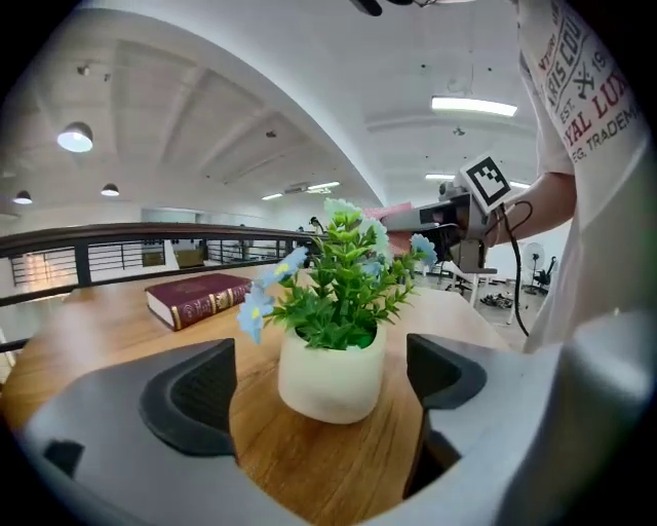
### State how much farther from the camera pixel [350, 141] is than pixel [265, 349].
1.73 m

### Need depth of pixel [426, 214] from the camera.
0.18 m

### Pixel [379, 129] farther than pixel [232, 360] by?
2.38 m

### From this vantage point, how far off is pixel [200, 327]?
0.22 m

